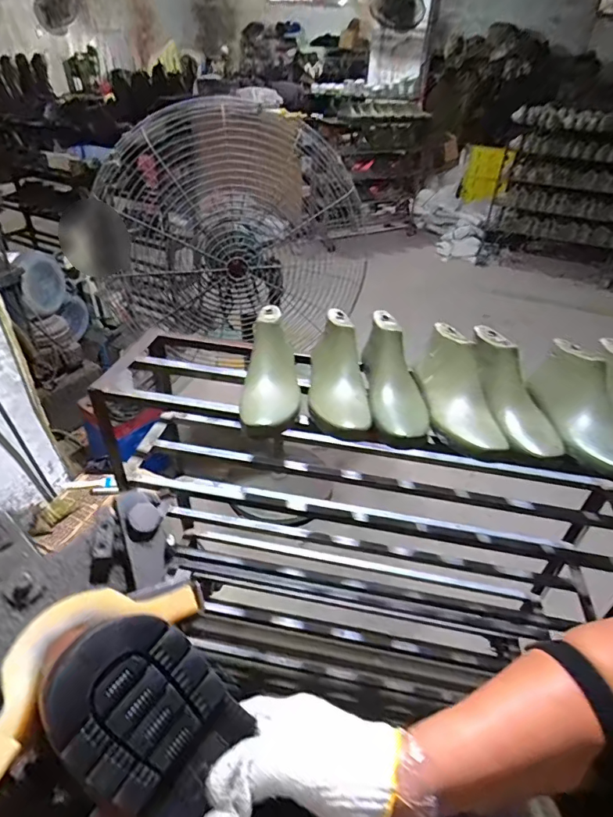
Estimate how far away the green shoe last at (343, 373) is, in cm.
75.6
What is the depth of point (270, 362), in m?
0.704
